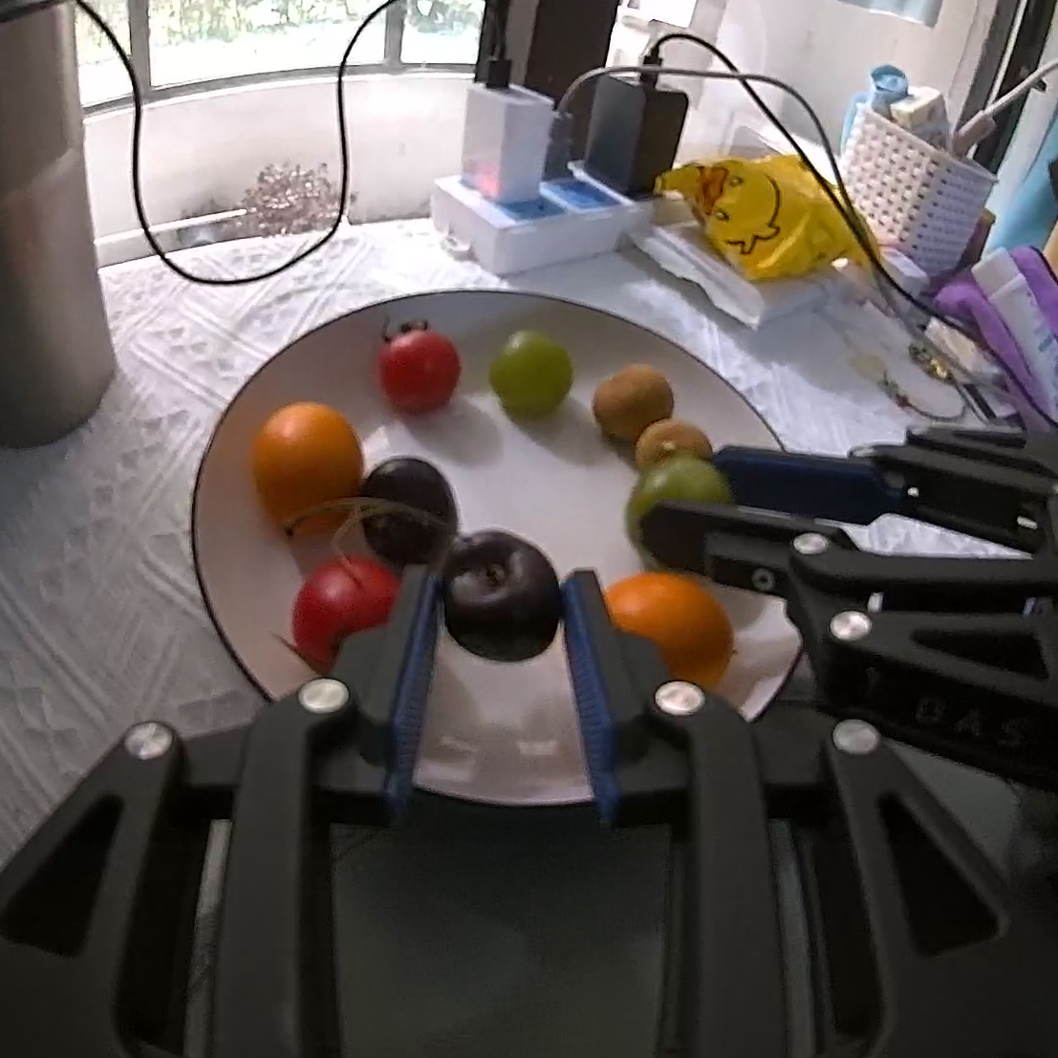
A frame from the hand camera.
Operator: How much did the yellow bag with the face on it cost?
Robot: I can't tell the yellow bag's price from a photo.
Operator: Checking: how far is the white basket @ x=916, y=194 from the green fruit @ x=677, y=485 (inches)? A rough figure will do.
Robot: 13
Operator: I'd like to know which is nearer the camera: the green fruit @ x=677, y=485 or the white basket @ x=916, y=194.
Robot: green fruit
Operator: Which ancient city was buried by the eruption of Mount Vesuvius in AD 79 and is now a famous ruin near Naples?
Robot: Pompeii
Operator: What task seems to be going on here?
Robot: Grippers seem to be picking up or arranging small fruits on a plate.
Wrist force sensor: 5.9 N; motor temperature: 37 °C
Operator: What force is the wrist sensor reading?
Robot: 5.9 N
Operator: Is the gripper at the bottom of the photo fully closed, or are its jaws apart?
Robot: Its jaws are apart.
